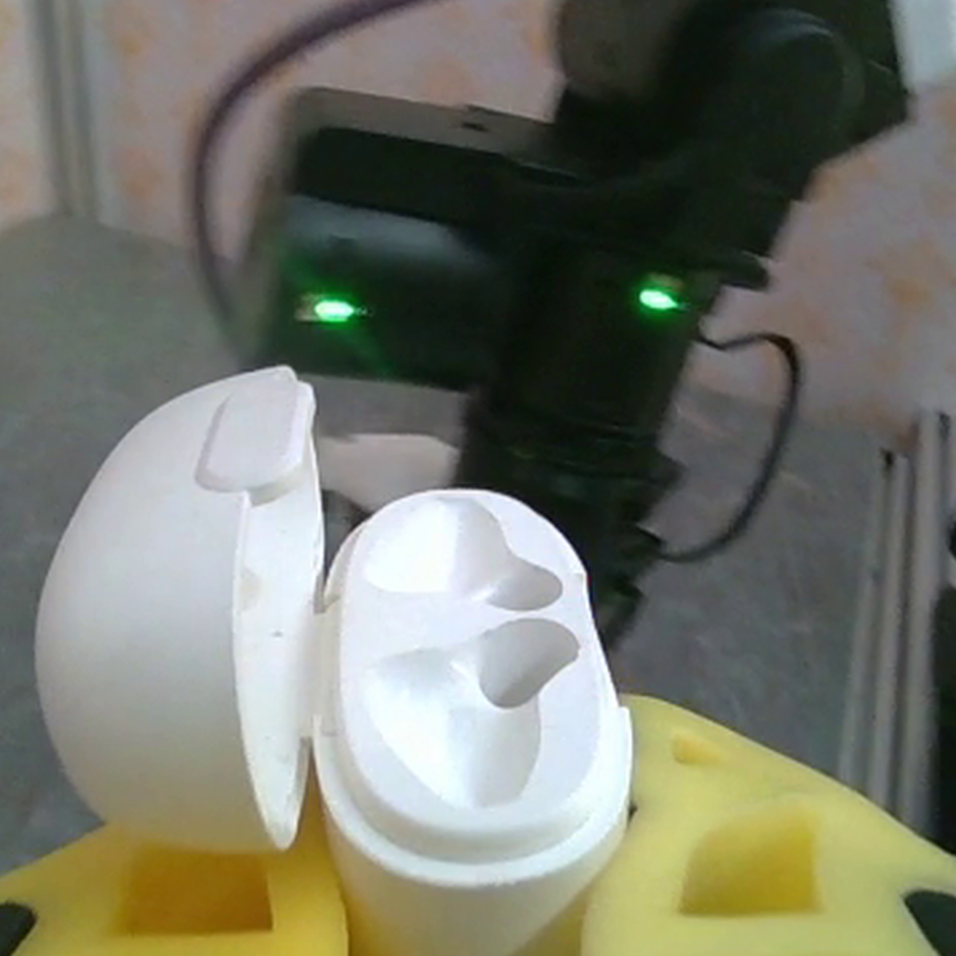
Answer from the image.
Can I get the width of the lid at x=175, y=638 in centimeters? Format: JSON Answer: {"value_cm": 2}
